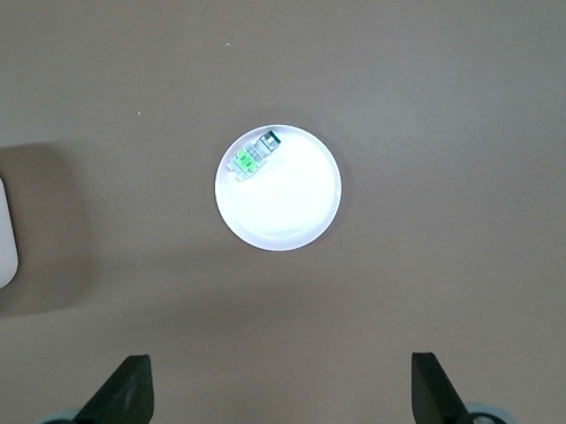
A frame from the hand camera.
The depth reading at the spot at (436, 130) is 25 inches.
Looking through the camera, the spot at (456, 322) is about 26 inches away.
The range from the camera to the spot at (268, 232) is 26 inches.
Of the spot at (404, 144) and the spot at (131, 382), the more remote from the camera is the spot at (404, 144).
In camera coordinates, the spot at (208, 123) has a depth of 26 inches.
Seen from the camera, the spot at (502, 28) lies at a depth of 24 inches.
